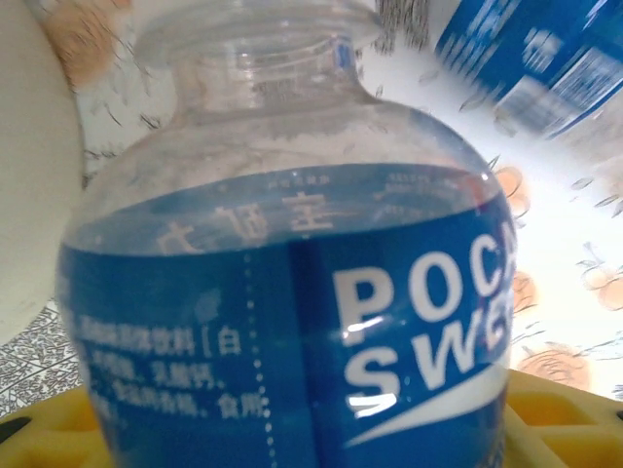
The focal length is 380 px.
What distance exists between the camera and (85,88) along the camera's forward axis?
0.571 ft

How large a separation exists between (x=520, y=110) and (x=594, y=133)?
2.01 inches

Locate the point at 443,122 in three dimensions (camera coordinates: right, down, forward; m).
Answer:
(0.051, -0.044, 0.149)

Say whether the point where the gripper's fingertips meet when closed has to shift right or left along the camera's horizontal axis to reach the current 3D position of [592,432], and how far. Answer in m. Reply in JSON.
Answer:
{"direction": "right", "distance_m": 0.041}

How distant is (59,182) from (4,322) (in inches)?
2.70

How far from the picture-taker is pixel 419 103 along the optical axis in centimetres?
14.9

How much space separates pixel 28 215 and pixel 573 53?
192 mm

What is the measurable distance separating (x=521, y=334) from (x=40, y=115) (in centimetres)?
21.7

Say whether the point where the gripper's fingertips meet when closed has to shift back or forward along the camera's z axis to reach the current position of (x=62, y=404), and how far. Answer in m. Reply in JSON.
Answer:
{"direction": "back", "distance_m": 0.025}

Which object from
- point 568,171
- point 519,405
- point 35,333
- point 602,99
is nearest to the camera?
point 519,405

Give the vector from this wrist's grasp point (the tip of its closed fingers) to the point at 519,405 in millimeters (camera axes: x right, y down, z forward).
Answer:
(36, -3, -24)

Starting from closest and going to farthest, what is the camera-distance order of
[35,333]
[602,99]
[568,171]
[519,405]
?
[519,405], [602,99], [568,171], [35,333]

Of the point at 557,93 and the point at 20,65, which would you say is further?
the point at 20,65

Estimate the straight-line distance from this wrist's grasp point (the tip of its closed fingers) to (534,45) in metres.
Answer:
0.099

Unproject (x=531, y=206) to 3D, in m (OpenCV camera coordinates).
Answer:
(0.085, -0.011, 0.147)

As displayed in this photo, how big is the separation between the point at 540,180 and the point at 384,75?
2.88 inches

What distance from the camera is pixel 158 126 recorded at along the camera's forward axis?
17.0 cm

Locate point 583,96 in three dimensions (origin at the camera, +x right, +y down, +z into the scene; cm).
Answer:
(7.0, -3.6, 9.7)

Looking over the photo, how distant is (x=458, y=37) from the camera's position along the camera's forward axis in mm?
107

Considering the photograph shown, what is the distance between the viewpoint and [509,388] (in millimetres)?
72

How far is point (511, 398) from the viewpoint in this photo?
0.228 ft

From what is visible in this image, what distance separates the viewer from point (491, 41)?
0.333 ft

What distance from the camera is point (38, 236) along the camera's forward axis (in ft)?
0.521

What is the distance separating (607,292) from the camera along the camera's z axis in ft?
0.478

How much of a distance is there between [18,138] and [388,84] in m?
0.145

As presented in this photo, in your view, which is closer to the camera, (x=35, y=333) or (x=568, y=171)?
(x=568, y=171)

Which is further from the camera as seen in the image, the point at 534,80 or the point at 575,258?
the point at 575,258
